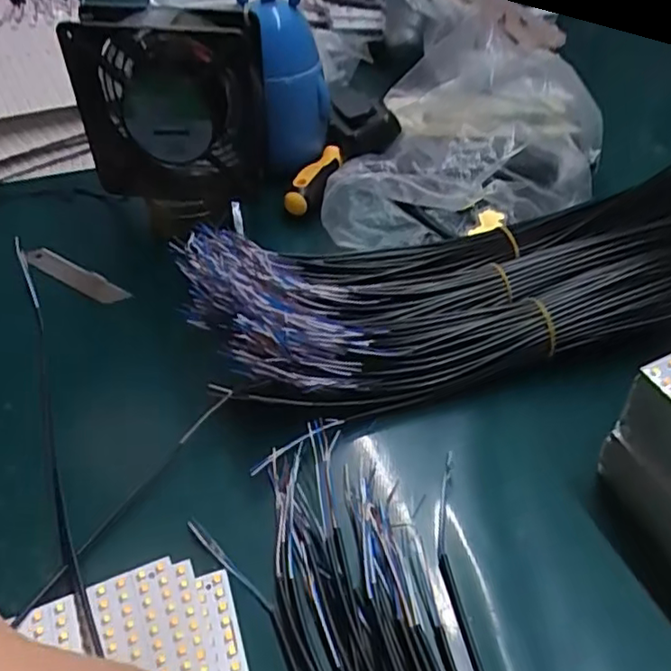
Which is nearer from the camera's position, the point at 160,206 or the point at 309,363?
the point at 309,363

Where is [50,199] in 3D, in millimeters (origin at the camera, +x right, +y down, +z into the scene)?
(-238, -113, 519)

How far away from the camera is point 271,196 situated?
0.494 m

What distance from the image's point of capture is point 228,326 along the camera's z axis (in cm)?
34.1

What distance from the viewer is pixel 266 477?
32.9 cm

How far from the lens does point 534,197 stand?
434mm

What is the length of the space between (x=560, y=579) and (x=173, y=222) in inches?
13.53

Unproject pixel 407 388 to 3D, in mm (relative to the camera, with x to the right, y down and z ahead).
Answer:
(41, 30, 353)

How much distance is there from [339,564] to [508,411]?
5.06 inches

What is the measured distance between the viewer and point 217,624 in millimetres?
278

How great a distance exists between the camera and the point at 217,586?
0.290 metres

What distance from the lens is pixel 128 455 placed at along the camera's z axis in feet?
1.125

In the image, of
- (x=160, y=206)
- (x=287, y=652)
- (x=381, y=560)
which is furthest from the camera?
(x=160, y=206)

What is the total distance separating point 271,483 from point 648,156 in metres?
0.442

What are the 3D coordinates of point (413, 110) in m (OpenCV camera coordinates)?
(0.065, -0.186, 0.516)

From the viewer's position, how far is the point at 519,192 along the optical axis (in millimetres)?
425

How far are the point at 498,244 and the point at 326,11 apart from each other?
1.402 ft

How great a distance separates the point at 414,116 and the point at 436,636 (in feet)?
1.321

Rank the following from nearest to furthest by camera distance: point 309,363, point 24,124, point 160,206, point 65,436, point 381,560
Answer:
1. point 381,560
2. point 309,363
3. point 65,436
4. point 160,206
5. point 24,124

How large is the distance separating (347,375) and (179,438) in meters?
0.098

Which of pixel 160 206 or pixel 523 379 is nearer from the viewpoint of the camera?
pixel 523 379

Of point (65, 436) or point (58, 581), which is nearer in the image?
point (58, 581)

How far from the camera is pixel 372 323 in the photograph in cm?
36.6
